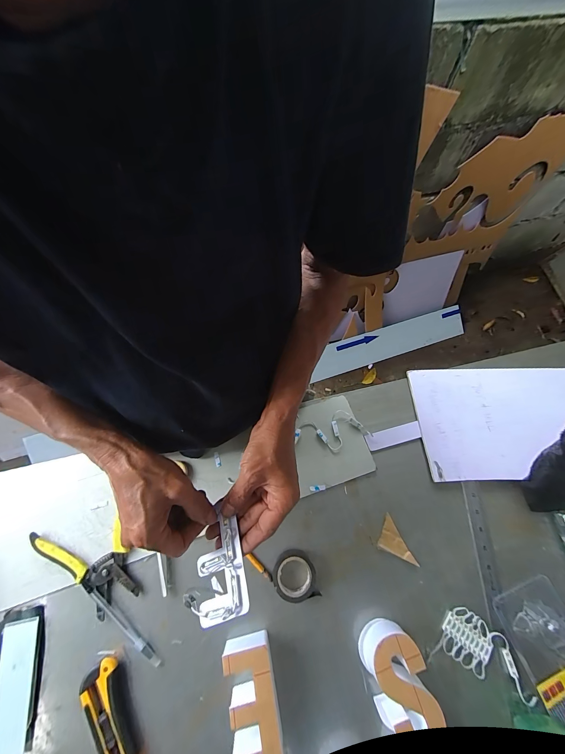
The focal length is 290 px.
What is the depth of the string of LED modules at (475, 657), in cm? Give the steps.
Edge pixels: (430, 651), (538, 704)
Physical span ≈ 16.6 cm
Span in the image = √((538 - 430)² + (704 - 651)²) = 120 px
Distance = focal length × physical span / span in the image = 290 × 16.6 / 120 = 40.1 cm
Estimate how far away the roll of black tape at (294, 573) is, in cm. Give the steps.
Edge pixels: (297, 549), (297, 603)
Physical span ≈ 7.8 cm
Span in the image = 603 - 549 = 54 px
Distance = focal length × physical span / span in the image = 290 × 7.8 / 54 = 41.9 cm
